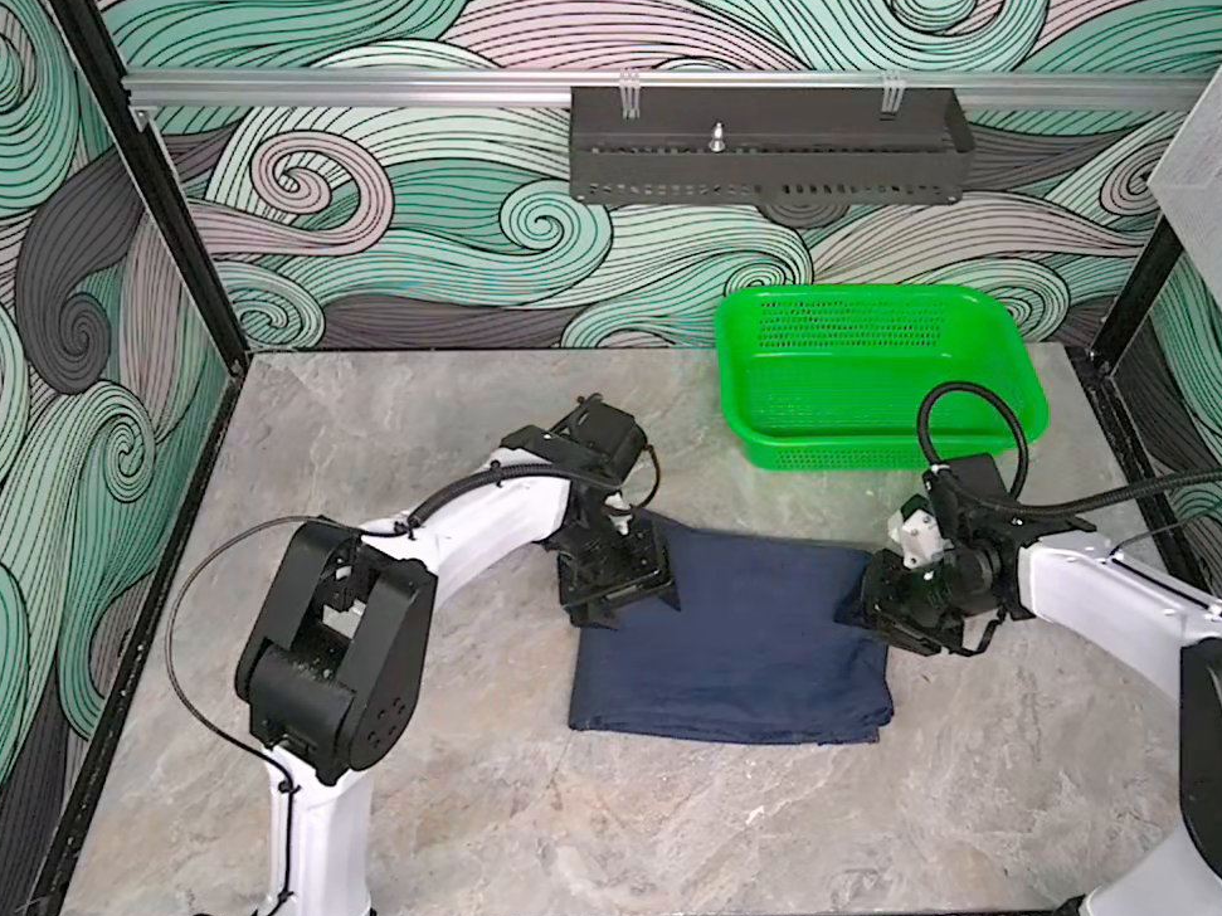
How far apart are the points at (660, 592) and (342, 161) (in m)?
0.637
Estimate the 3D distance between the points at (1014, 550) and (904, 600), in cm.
17.7
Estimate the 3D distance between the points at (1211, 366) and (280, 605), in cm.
106.1
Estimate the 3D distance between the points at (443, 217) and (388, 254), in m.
0.099
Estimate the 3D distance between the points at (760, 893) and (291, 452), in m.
0.740
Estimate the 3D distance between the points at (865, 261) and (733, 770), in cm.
66.7
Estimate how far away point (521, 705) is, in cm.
93.1
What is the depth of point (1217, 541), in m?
1.066
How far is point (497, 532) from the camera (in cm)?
63.4
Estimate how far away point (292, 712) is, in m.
0.526
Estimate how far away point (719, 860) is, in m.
0.827
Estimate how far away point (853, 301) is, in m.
1.204
